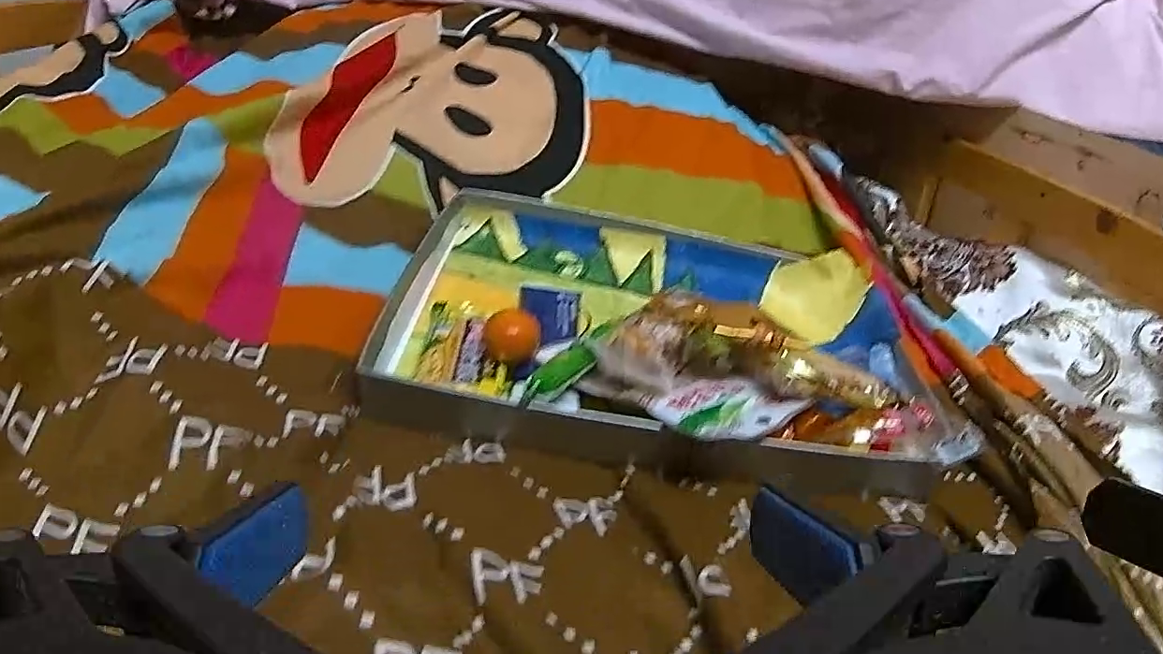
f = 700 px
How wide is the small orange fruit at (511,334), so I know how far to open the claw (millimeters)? around 35mm
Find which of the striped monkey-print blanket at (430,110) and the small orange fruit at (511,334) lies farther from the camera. the striped monkey-print blanket
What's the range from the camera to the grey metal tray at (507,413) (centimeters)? around 36.6cm
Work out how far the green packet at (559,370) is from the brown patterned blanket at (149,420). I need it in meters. around 0.213m
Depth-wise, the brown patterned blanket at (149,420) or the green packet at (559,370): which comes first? the brown patterned blanket
